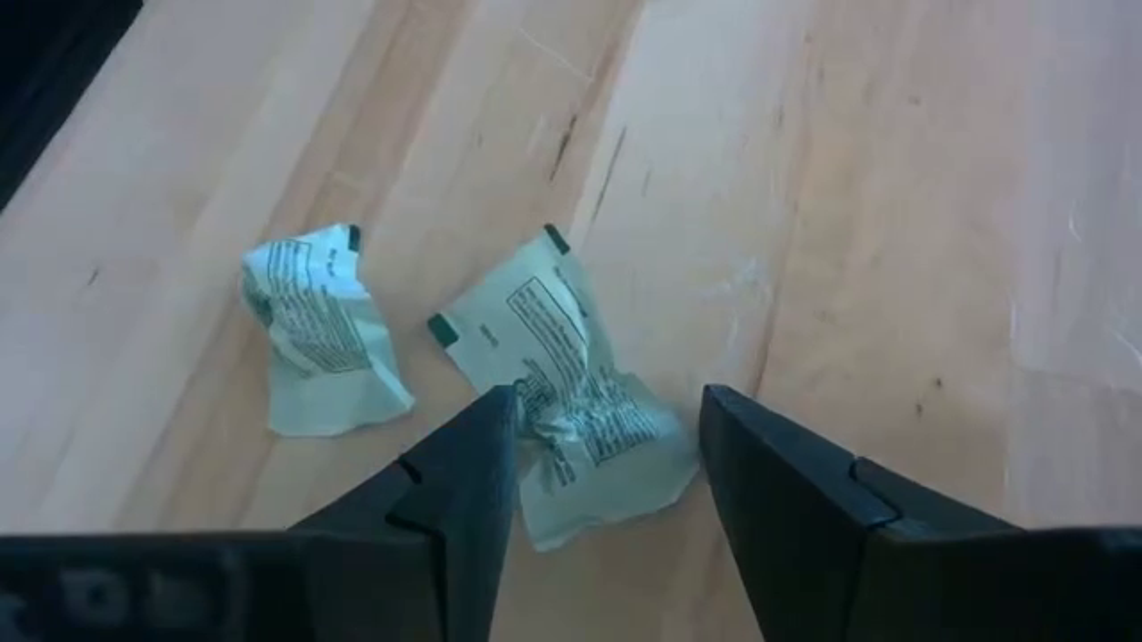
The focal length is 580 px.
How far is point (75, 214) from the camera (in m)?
0.143
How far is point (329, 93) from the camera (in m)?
0.148
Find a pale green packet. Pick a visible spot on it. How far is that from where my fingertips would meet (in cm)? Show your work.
Where the fingertips would meet: at (625, 417), depth ≈ 10.9 cm
Pale green packet: at (521, 336), depth ≈ 11.8 cm
Forward = object depth − fingertip depth = 11.8 − 10.9 = 0.9 cm
Right of the fingertips ≈ -2.0 cm
Down from the fingertips ≈ -1.5 cm
Distance = √(forward² + right² + down²) = √(0.9² + (-2.0)² + (-1.5)²) = 2.7 cm
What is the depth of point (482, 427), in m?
0.085
